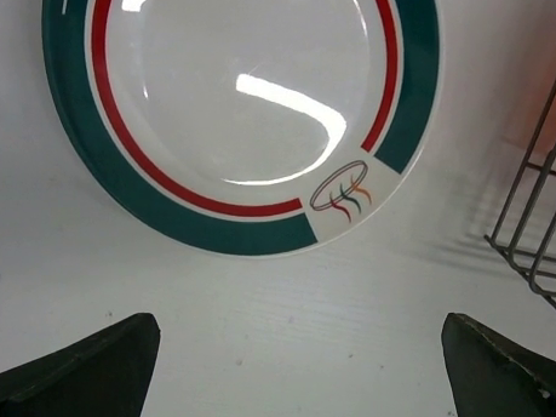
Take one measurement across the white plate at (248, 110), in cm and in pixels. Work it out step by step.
Actual span ≈ 19.0 cm
Edge pixels: (61, 115), (429, 115)
Span in pixels = 429 - 61 = 368 px
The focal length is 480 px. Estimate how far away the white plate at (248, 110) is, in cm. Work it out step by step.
Distance from the camera = focal length * actual span / span in pixels = 480 * 19.0 / 368 = 24.8 cm
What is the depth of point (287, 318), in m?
0.329
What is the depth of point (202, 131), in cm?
25.2
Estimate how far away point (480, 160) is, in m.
0.329
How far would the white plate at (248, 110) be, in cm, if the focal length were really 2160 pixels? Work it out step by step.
Distance from the camera = focal length * actual span / span in pixels = 2160 * 19.0 / 368 = 111.5 cm
